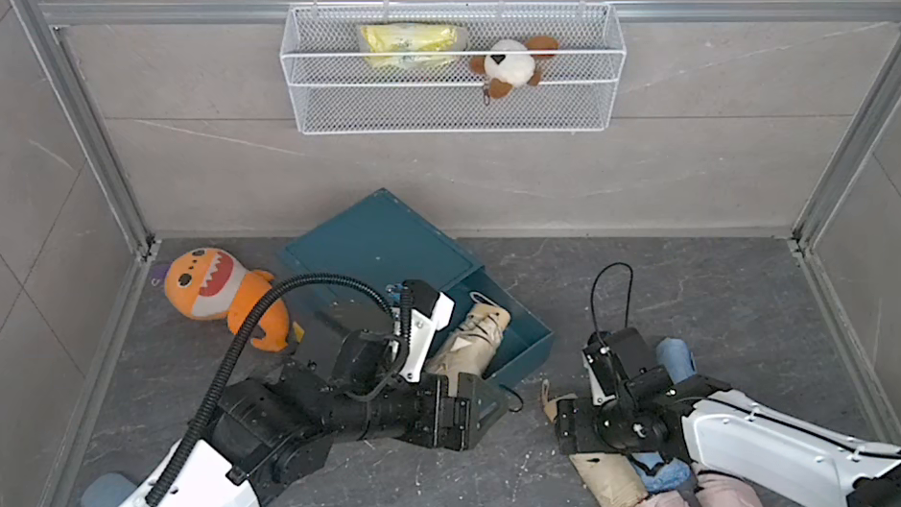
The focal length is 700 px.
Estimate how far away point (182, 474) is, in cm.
47.3
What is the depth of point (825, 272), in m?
1.25
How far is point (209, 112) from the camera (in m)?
1.08
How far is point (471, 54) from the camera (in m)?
0.88
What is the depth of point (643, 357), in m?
0.73
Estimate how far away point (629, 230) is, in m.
1.26
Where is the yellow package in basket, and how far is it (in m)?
(385, 43), 0.854 m
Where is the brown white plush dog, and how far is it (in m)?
(509, 63), 0.870 m
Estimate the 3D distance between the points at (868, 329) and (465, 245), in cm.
66.7
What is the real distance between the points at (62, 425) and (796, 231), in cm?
127.7
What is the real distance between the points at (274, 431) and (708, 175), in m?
0.94
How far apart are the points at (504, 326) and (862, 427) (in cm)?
55.2
